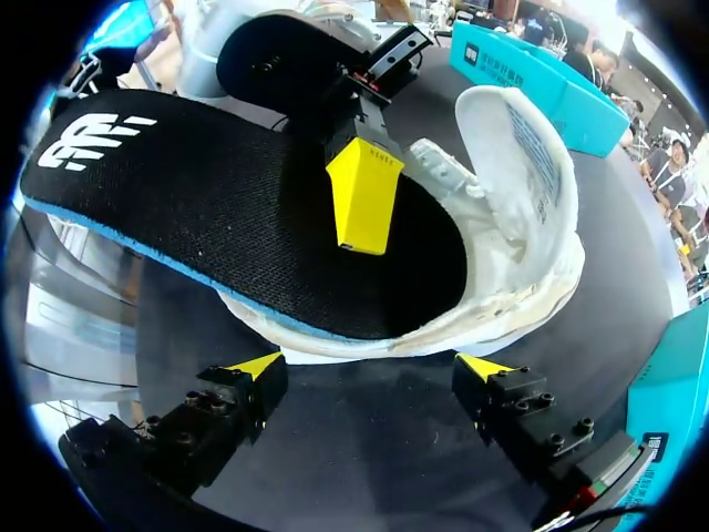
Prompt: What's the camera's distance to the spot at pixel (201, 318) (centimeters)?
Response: 19 cm.

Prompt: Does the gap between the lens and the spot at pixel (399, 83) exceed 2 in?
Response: Yep.

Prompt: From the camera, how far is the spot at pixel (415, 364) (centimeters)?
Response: 18 cm.

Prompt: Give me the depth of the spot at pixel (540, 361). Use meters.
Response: 0.17 m.

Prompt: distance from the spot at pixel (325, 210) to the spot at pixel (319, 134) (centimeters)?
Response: 6 cm.

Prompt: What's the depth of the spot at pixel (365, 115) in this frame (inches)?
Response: 3 in.

